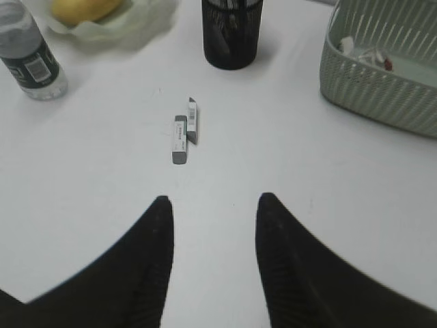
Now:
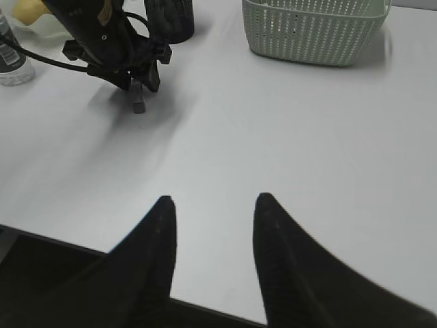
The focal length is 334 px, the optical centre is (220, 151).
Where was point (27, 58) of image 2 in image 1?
[61, 68]
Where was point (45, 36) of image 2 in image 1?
[87, 39]
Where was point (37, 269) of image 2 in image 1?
hidden
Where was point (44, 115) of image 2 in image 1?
[73, 147]
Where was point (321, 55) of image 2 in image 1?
[411, 122]
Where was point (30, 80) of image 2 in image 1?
[62, 95]
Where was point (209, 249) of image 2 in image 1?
out of view
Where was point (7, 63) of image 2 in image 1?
[36, 80]
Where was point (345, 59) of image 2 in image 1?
out of view
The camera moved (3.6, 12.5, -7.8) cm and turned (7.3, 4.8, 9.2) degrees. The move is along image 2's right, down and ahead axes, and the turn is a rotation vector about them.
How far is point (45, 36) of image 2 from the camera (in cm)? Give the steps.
Match in image 1: (87, 39)
Lens distortion: small
Without the rotation = (87, 39) rotated by (-7.3, -4.8, -9.2) degrees = (45, 106)
Shift in y = 106 - 36 = 70 px
Pixels from centre = 106 - 151 = -45 px
Depth = (focal length × move down - pixels from centre × move ahead) / shift = (334 × 12.5 - (-45) × (-7.8)) / 70 = (4175 - 351) / 70 = 3824 / 70 = 54.6 cm
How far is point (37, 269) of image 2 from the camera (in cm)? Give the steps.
Match in image 1: hidden, so can't triangulate
Depth ≈ 100.4 cm
